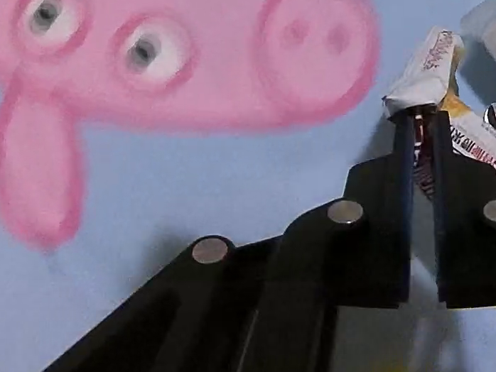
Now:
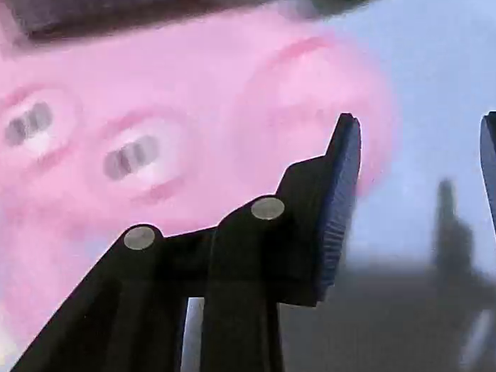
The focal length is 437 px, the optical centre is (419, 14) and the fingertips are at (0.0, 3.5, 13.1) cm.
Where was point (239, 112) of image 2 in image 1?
[245, 27]
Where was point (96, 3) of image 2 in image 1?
out of view
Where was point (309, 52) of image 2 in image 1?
out of view
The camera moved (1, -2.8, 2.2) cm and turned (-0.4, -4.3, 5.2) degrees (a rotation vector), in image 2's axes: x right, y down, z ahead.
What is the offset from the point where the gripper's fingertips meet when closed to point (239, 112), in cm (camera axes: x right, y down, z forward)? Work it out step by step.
Match in image 1: (245, 27)
Lens distortion: too large to triangulate
Depth ≈ 15.5 cm
Right of the camera ≈ -7.0 cm
Down from the camera ≈ 3.8 cm
Offset = (right, down, depth) − fingertips = (-7.0, 3.8, 15.5) − (0.0, 3.5, 13.1) = (-7.0, 0.3, 2.4) cm
If I closed now, would that point be between the fingertips? no
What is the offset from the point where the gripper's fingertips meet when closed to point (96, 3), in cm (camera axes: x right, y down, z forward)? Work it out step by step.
Match in image 1: out of view, so can't triangulate
Depth ≈ 13.8 cm
Right of the camera ≈ -12.8 cm
Down from the camera ≈ -0.4 cm
Offset = (right, down, depth) − fingertips = (-12.8, -0.4, 13.8) − (0.0, 3.5, 13.1) = (-12.8, -3.9, 0.7) cm
If I closed now, would that point be between the fingertips? no
